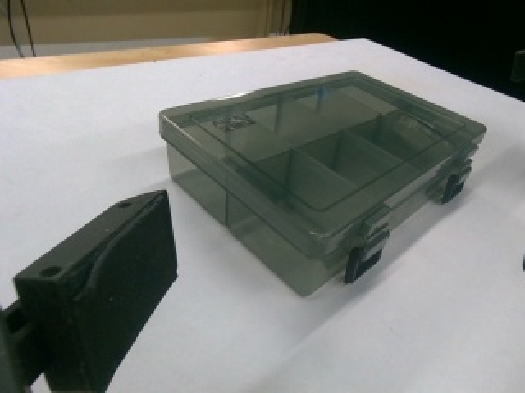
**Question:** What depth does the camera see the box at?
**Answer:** 7.9 inches

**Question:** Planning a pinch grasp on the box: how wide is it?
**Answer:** 7.5 inches

